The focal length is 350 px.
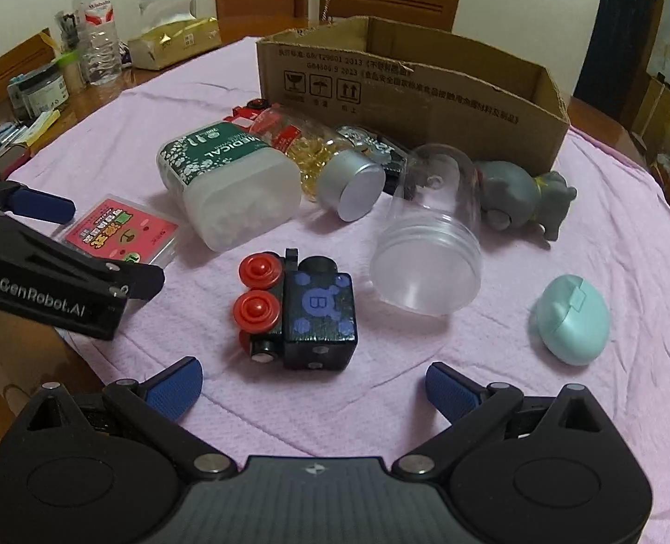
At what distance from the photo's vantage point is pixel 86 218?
20.1cm

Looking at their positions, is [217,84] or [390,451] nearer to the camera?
[390,451]

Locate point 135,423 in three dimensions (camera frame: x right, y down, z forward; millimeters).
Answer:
(-44, 34, 63)

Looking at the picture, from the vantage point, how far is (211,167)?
0.570 feet

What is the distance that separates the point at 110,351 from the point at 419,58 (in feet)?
1.564

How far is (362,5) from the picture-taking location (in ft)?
2.456

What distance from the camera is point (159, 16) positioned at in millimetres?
385

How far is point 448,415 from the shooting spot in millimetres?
113

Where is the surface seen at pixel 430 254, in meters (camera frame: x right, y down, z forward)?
(0.041, -0.008, 0.146)

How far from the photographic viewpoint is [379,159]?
231 mm

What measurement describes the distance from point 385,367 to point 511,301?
0.293ft

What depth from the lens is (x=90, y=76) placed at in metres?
0.391

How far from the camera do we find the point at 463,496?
1.78 inches

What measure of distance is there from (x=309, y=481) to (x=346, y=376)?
100 millimetres

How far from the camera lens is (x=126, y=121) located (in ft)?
0.982

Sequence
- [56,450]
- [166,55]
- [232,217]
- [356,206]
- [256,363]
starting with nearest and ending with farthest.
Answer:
[56,450]
[256,363]
[232,217]
[356,206]
[166,55]

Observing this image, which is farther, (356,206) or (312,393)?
(356,206)

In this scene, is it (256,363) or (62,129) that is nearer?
(256,363)

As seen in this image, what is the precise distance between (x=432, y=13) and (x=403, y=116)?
76.5 cm

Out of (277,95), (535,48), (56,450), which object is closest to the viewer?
(56,450)

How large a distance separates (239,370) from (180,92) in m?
0.352

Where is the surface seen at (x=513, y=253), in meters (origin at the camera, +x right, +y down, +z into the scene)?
(0.118, -0.013, 0.207)

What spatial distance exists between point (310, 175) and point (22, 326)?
205mm
